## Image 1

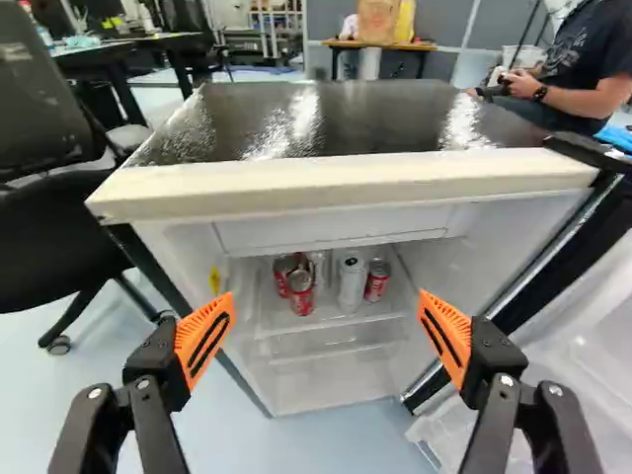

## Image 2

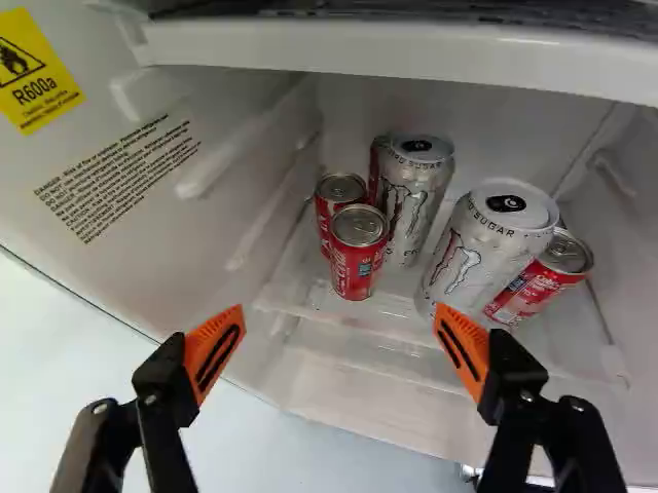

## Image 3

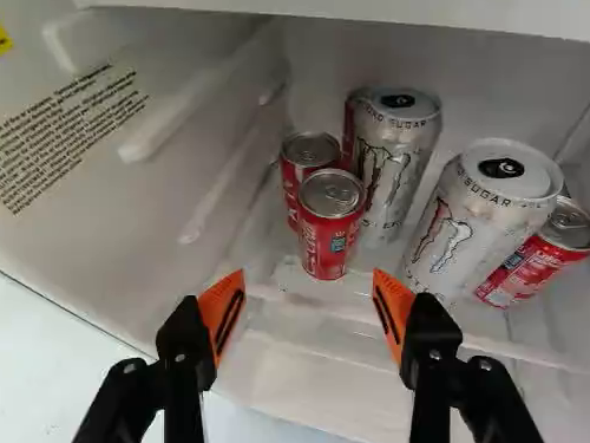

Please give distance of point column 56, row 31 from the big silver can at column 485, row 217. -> Just about 9.0 inches.
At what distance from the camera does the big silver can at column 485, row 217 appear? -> Approximately 6.1 inches.
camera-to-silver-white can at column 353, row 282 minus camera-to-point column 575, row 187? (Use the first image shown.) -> 10.3 inches more distance.
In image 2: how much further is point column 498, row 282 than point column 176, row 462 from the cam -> Around 4.1 inches, I think.
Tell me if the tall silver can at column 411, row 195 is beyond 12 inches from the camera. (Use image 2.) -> no
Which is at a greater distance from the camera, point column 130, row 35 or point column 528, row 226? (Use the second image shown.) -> Probably point column 528, row 226.
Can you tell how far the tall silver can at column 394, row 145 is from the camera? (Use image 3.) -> I'd say 8.3 inches.
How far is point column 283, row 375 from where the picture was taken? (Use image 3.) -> Approximately 21.9 inches.
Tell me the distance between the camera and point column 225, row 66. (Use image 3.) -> Maybe 9.7 inches.
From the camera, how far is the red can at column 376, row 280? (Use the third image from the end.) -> Its depth is about 19.8 inches.
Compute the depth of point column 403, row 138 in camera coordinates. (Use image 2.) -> It's about 9.0 inches away.
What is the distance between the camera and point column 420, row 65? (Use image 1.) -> Somewhere near 91.3 inches.
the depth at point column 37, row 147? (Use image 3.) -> 4.9 inches from the camera.
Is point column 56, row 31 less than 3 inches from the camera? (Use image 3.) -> no
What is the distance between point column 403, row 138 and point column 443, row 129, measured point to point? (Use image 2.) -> About 6.9 inches.
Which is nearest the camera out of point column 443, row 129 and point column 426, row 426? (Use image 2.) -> Looks like point column 443, row 129.
